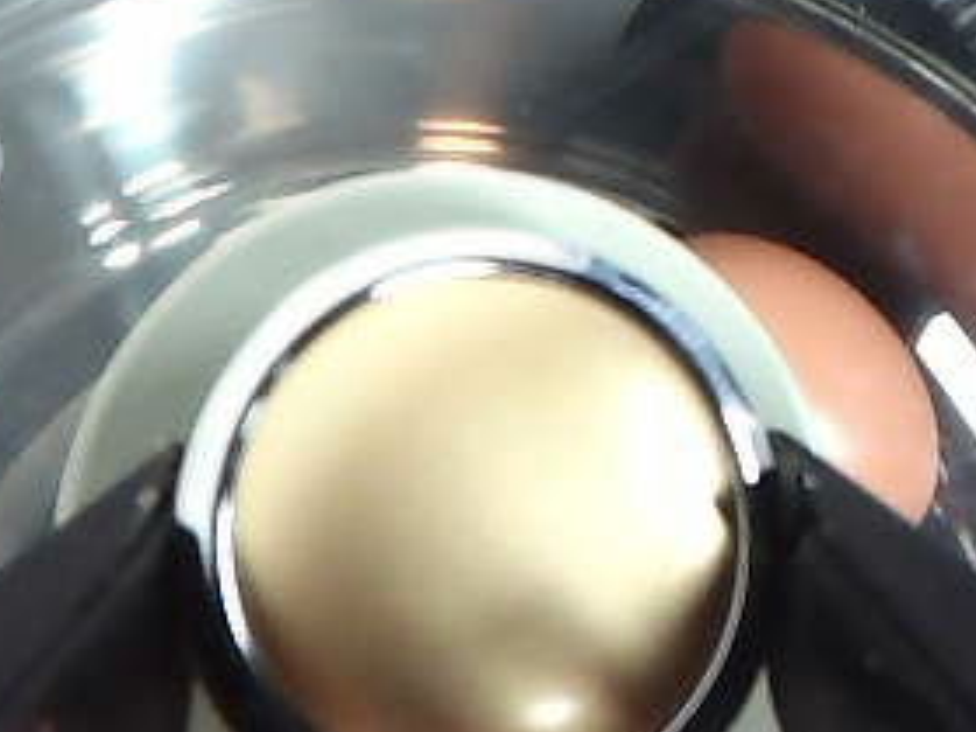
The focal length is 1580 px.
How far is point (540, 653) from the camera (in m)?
0.107
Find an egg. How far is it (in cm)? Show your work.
Location: (858, 380)
Endpoints: (763, 238), (928, 507)
Size in the image = √((928 − 763)² + (507 − 238)²) = 316 px
True size ≈ 4.2 cm
Depth = focal length × true size / size in the image = 1580 × 4.2 / 316 = 21.0 cm
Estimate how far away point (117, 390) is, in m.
0.144
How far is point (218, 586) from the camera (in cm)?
11.1
